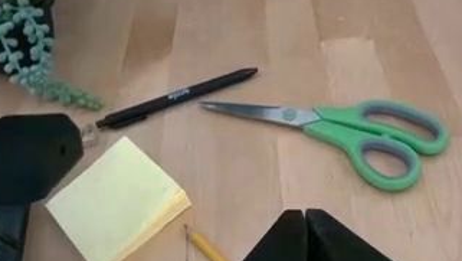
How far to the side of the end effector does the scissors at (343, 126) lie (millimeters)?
Maybe 52 mm to the right.
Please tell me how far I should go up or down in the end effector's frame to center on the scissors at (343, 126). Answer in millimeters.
The up/down move of the end effector in its own frame that lines it up with the scissors at (343, 126) is 46 mm down.
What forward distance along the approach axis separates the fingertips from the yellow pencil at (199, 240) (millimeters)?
Around 175 mm forward.
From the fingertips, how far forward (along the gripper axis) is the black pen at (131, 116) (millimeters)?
282 mm from the fingertips.
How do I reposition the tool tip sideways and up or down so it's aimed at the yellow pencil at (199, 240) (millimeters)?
About 51 mm to the left and 106 mm down.
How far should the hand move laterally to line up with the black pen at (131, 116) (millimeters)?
My estimate is 118 mm to the left.
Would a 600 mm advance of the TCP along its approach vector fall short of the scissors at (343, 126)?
no
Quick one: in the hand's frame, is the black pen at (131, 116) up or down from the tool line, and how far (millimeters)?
The up/down offset of the black pen at (131, 116) from the tool axis, in the gripper's frame, is 50 mm down.
